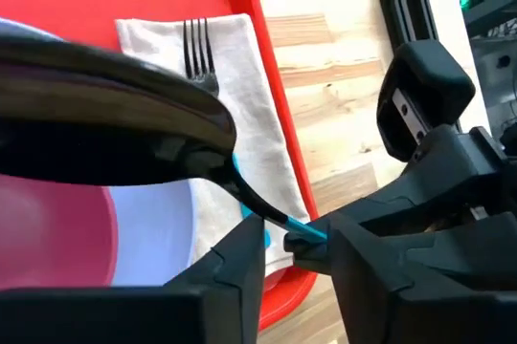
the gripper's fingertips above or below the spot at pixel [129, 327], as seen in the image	above
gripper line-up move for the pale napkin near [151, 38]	left: 4.2 in, up: 2.9 in
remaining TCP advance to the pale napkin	6.6 in
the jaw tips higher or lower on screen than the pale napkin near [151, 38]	lower
